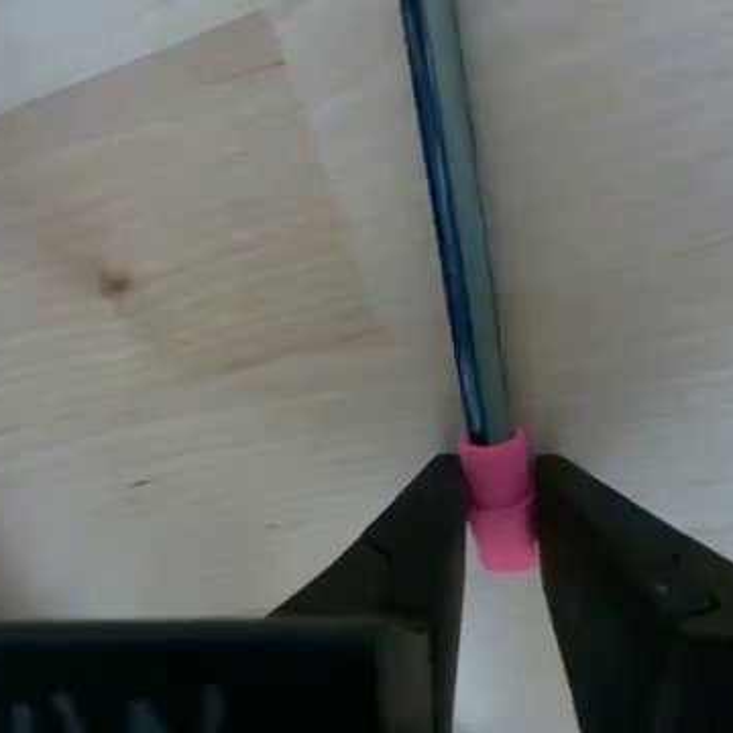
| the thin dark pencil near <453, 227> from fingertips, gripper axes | left: 0.8 centimetres, then up: 4.4 centimetres, then back: 1.0 centimetres |
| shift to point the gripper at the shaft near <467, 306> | left: 0.6 centimetres, then up: 3.3 centimetres |
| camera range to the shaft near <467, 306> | 8.9 centimetres |
